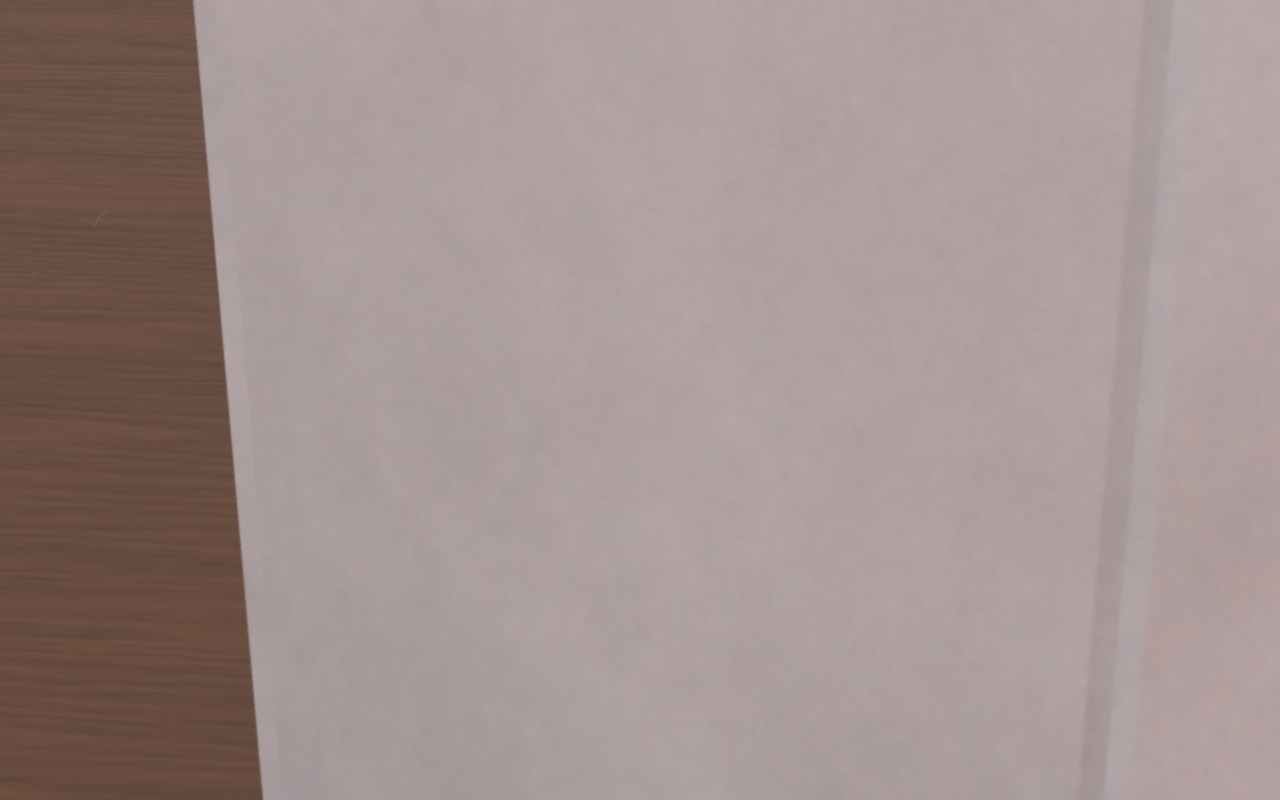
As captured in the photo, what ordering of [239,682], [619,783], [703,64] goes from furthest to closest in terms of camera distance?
[239,682]
[619,783]
[703,64]

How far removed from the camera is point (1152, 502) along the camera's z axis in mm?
282

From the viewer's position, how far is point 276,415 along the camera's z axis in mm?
395

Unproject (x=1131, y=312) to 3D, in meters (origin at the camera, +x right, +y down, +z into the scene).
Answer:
(0.050, -0.009, 0.272)

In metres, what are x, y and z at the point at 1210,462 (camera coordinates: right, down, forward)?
(0.061, 0.007, 0.287)

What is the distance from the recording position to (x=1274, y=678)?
0.315m

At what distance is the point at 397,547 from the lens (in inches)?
15.07

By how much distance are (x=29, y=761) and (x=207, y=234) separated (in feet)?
0.743

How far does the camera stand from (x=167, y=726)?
0.475 metres

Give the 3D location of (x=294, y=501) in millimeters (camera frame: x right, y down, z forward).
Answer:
(-51, 15, 399)

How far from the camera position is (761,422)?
316mm

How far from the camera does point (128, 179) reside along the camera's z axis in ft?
2.294

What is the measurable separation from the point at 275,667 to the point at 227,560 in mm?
109

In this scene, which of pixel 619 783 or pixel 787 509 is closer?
pixel 787 509

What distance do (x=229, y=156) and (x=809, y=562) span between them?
0.375 ft

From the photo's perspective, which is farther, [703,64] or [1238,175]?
[703,64]

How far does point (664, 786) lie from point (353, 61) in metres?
0.104

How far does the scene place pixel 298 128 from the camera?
36.6cm

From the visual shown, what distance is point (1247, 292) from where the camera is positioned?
28.1 cm

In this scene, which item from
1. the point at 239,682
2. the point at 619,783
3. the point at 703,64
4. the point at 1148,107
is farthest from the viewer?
the point at 239,682

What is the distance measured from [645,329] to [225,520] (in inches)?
9.15

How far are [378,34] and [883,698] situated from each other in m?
0.107

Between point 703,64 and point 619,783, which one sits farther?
point 619,783
